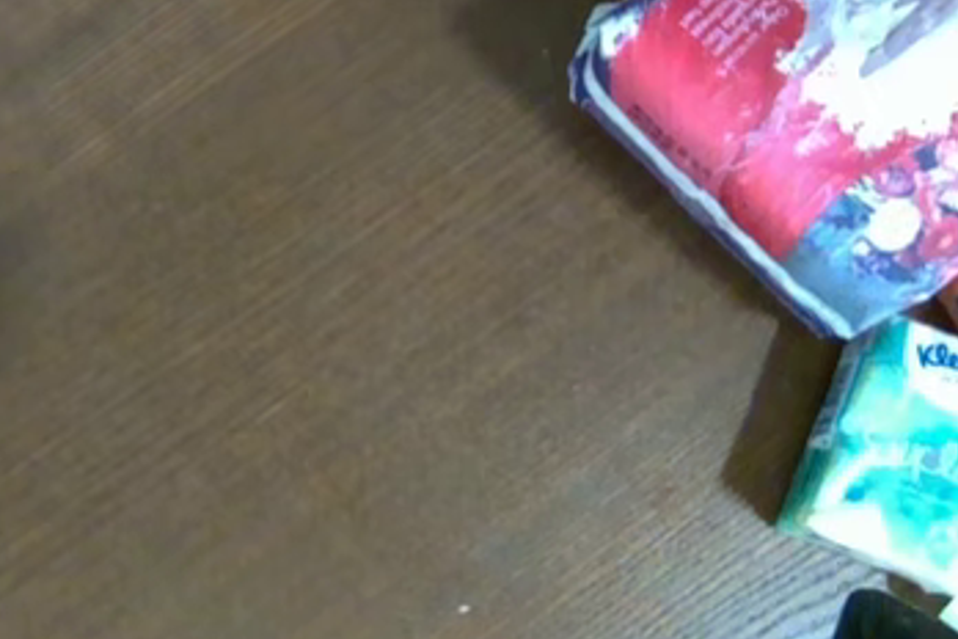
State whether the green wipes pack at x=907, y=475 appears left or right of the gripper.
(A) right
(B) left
(A) right
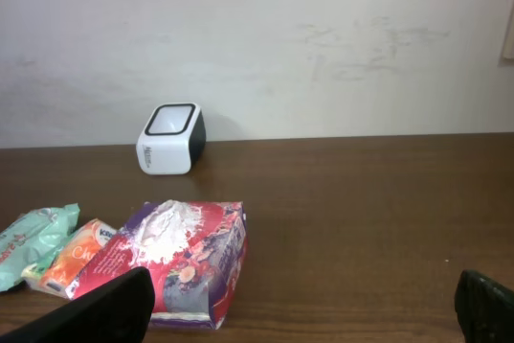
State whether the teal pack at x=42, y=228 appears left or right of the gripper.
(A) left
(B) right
(A) left
